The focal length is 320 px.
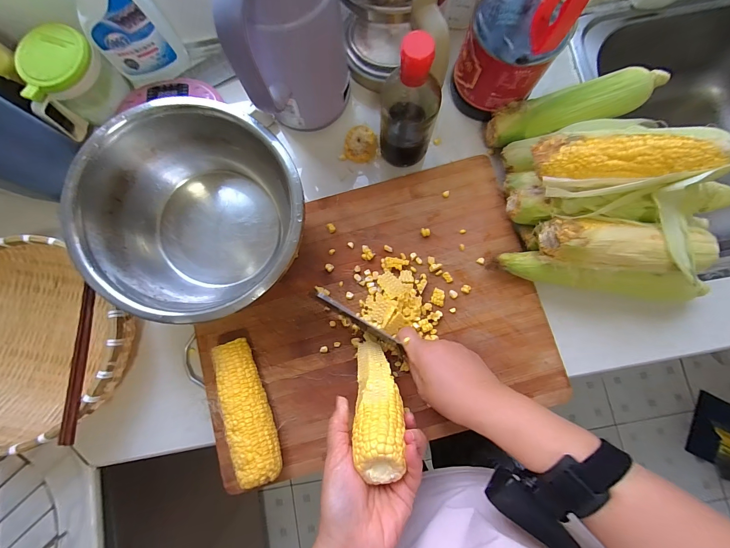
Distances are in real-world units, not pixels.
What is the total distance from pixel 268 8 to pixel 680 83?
2.657ft

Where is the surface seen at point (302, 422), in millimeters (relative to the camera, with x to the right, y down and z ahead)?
(-80, 192, 411)

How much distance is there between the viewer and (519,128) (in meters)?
0.425

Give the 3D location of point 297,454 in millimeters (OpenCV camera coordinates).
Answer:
(-86, 230, 406)

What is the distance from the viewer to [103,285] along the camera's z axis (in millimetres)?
320

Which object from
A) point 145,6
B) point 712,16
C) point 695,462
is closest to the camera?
point 145,6

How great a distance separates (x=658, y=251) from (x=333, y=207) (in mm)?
378

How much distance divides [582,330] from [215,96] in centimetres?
62.1

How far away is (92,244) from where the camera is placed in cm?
34.3

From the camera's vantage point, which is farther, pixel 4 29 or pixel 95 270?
pixel 4 29

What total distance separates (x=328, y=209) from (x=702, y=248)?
422 millimetres

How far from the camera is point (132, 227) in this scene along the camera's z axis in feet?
1.298

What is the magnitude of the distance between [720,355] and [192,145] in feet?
5.480

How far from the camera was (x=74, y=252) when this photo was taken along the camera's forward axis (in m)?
0.321

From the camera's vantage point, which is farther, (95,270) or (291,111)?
(291,111)

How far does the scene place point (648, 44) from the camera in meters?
0.629

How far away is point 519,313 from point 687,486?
124.1 cm

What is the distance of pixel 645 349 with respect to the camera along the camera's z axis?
1.389 feet

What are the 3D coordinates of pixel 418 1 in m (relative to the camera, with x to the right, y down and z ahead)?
(0.057, -0.290, 0.338)

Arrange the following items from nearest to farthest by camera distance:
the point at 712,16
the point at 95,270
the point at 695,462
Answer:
the point at 95,270 < the point at 712,16 < the point at 695,462

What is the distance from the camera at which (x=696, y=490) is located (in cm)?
103.8

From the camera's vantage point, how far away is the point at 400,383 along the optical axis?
16.15 inches

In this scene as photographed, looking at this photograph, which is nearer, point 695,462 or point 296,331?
point 296,331
